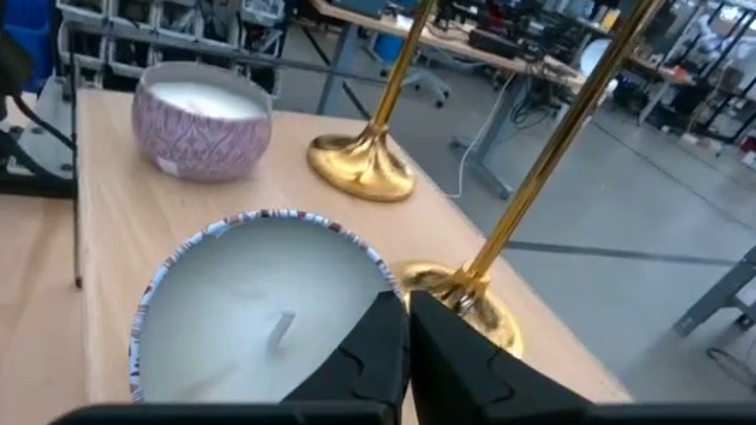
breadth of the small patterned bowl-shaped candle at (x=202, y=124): 2.3 in
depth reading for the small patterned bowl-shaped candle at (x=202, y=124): 7.5 in
